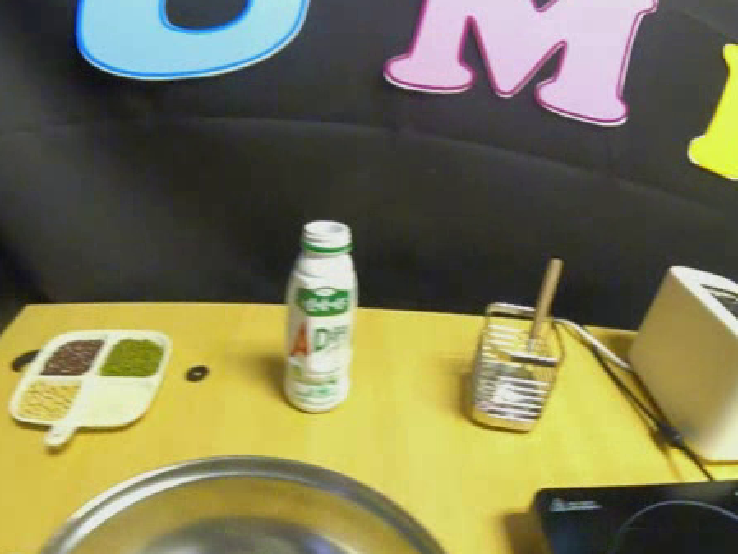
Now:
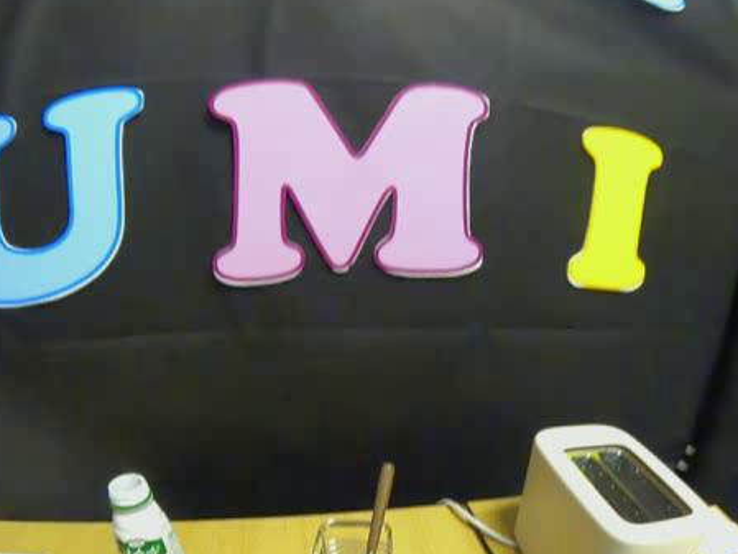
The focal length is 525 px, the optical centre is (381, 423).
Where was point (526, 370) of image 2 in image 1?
[639, 223]
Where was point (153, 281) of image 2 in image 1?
[317, 77]
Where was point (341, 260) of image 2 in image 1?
[506, 88]
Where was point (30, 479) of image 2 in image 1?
[131, 259]
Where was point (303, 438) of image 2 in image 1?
[432, 246]
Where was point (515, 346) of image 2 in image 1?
[634, 201]
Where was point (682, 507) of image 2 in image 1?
out of view
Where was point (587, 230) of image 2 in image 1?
[711, 121]
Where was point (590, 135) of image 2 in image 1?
[730, 50]
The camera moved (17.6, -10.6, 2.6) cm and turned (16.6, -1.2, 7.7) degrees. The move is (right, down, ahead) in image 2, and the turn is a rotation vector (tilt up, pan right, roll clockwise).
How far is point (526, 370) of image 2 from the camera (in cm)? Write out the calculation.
Match in image 1: (639, 223)
Lens distortion: too large to triangulate
Depth ≈ 78.4 cm
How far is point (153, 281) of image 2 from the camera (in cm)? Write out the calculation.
Match in image 1: (317, 77)
Lens distortion: too large to triangulate
Depth ≈ 60.9 cm
